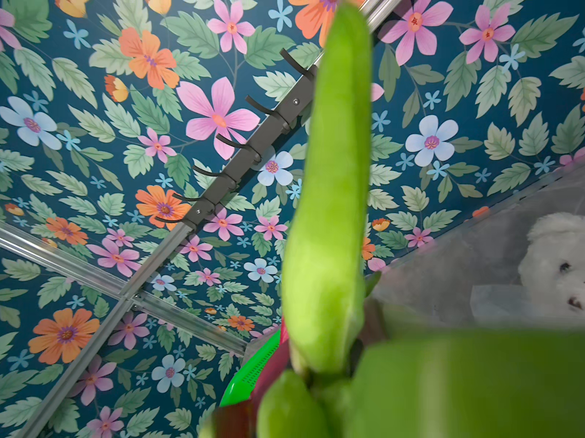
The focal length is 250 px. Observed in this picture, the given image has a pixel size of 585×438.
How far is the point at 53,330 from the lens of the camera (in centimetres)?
66.0

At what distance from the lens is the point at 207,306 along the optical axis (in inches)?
31.97

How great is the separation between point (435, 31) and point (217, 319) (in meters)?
0.882

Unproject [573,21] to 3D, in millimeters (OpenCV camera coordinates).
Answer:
(363, -239, 268)

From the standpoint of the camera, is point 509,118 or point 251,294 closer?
point 509,118

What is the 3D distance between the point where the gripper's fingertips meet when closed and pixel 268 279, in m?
0.613

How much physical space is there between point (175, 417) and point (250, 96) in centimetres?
80.8

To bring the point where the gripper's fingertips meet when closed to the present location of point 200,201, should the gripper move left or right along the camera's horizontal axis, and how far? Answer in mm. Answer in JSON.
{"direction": "left", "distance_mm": 188}

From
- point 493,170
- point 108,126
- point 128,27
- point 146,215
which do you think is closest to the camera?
point 128,27

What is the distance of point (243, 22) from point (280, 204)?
300 millimetres

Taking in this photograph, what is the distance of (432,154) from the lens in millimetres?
411

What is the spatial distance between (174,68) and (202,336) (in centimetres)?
74.8

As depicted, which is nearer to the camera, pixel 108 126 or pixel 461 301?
pixel 461 301

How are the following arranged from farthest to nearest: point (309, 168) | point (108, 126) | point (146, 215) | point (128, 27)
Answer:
1. point (146, 215)
2. point (108, 126)
3. point (128, 27)
4. point (309, 168)

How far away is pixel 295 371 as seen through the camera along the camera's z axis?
7.5 cm

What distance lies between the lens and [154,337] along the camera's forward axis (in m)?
0.786

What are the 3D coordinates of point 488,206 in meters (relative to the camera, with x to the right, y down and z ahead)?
(0.391, -0.023, 0.445)

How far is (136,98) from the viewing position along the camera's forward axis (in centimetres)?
43.6

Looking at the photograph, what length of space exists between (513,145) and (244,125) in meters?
0.462

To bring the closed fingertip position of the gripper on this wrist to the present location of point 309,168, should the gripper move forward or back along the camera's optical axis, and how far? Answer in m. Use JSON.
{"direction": "back", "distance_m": 0.021}

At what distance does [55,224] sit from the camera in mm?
647

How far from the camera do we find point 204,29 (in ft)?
1.189

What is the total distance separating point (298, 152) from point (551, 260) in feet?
1.282

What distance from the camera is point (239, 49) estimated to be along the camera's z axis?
0.371m

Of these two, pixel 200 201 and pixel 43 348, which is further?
pixel 43 348

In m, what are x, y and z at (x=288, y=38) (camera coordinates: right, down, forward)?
(-0.004, -0.244, 0.353)

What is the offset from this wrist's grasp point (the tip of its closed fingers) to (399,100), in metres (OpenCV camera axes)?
(0.159, -0.226, 0.276)
